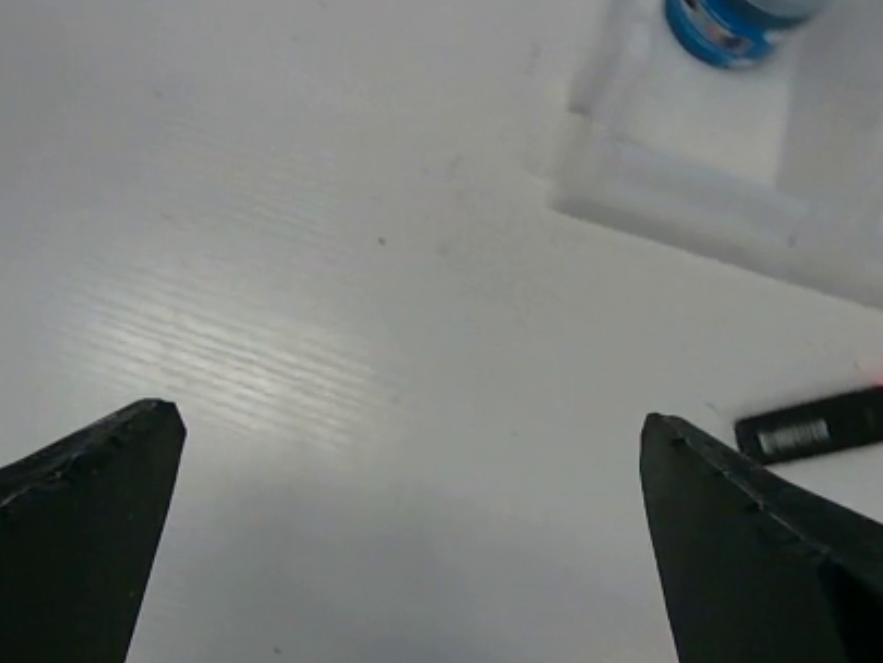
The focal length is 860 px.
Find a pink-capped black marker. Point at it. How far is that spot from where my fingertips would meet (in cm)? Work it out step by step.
Where the fingertips would meet: at (404, 427), depth ≈ 14.9 cm
Pink-capped black marker: at (871, 416), depth ≈ 38.5 cm
Ahead = object depth − fingertip depth = 38.5 − 14.9 = 23.6 cm
Right of the fingertips ≈ 20.2 cm
Down from the fingertips ≈ 2.2 cm
Total distance = √(ahead² + right² + down²) = √(23.6² + 20.2² + 2.2²) = 31.1 cm
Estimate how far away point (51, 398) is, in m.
0.34
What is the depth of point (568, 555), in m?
0.37
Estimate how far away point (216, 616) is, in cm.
34.0
